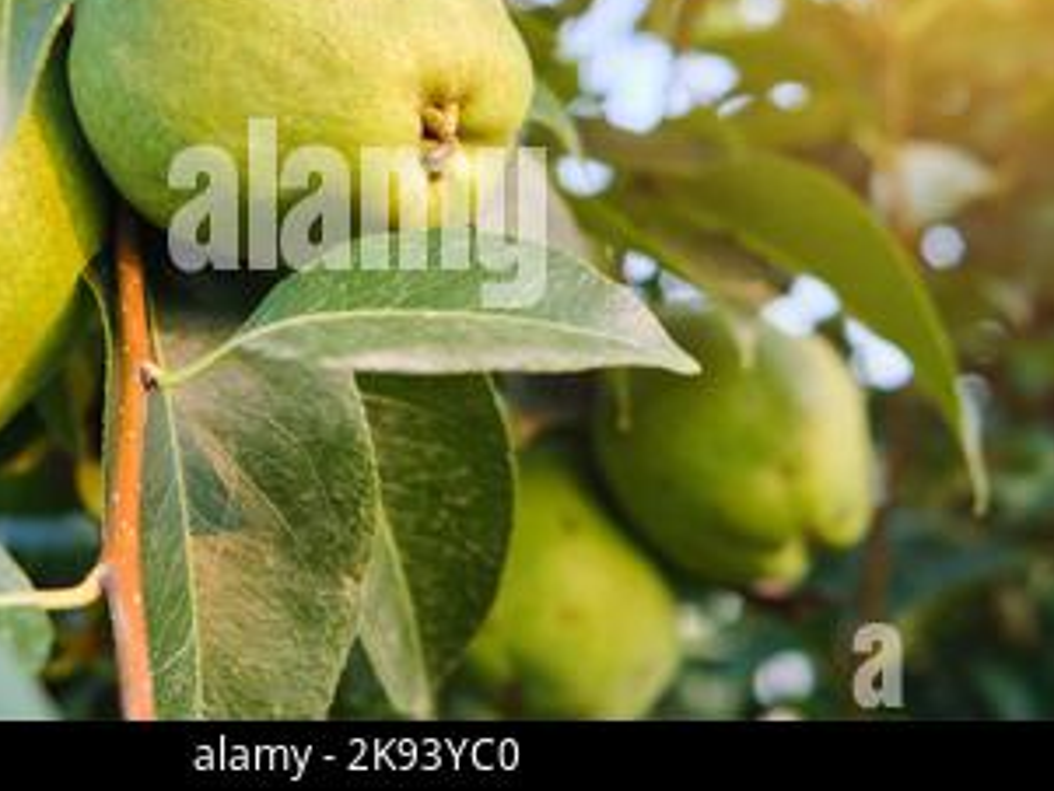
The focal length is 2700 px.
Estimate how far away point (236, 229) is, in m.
0.477
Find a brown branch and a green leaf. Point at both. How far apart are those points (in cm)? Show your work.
Brown branch: at (127, 477), depth ≈ 45.0 cm
Green leaf: at (449, 313), depth ≈ 42.6 cm
Difference across the image ≈ 6.0 cm
Depth difference = 45.0 − 42.6 = 2.4 cm
Distance = √(difference across the image² + depth difference²) = √(6.0² + 2.4²) = 6.5 cm
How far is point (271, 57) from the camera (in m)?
0.460
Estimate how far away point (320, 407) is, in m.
0.468
